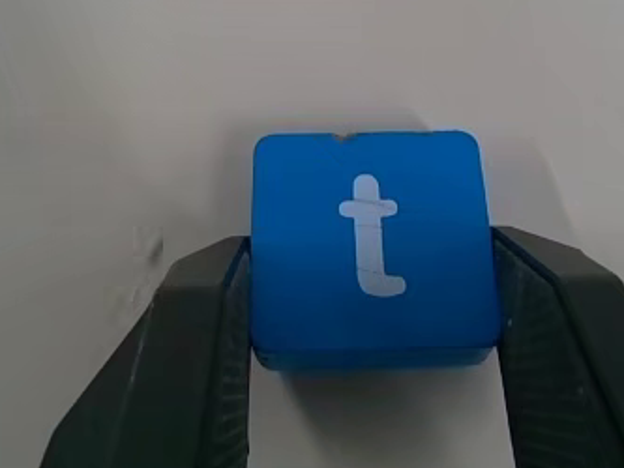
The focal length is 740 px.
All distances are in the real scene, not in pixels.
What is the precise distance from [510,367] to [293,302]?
0.027m

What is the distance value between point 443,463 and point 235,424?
3.9cm

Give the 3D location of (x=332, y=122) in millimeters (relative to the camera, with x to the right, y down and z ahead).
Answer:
(3, -18, 118)

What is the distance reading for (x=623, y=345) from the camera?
2.66 inches

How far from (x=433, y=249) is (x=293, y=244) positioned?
1.8 centimetres

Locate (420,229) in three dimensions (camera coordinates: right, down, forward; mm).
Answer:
(14, -1, 96)

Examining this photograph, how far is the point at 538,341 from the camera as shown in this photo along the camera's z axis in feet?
0.255

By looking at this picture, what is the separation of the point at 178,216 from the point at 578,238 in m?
0.061

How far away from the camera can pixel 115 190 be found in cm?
11.3

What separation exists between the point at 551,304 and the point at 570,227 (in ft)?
0.139

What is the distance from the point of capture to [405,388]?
4.24 inches

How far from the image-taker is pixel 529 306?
0.080 metres

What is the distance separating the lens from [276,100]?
4.68 inches

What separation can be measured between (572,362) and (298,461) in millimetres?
47

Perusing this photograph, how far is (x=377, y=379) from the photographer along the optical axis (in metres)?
0.108

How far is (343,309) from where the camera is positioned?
3.65 inches

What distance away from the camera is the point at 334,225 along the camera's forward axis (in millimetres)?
97

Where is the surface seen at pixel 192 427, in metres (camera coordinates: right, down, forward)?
(-0.010, 0.016, 0.064)
